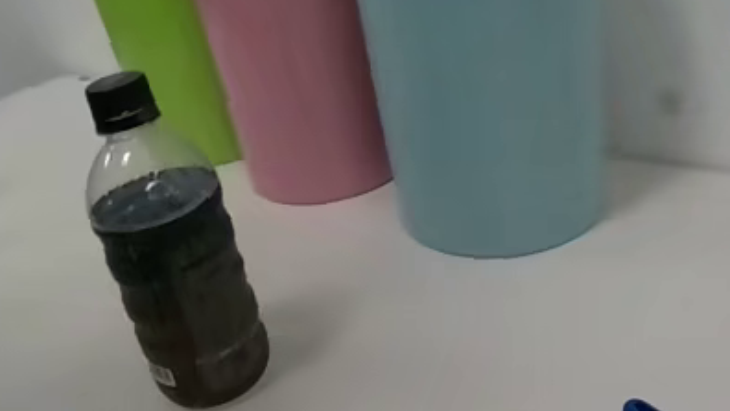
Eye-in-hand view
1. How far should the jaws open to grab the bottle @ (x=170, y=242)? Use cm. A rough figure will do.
7 centimeters.
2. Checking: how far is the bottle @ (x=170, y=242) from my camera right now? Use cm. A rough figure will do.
35 centimeters.
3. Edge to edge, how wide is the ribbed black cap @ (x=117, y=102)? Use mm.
29 millimeters.
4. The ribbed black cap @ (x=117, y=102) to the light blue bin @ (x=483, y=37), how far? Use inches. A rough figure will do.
8 inches.
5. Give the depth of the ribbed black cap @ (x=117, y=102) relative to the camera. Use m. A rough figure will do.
0.34 meters.
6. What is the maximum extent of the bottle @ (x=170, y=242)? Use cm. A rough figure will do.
18 centimeters.
